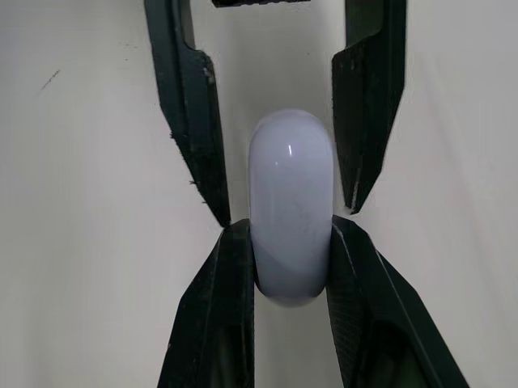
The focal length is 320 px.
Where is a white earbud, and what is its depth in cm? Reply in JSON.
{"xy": [290, 159], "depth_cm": 7.3}
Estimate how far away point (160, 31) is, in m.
0.07
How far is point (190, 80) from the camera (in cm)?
7.7
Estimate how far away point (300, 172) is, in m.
0.07
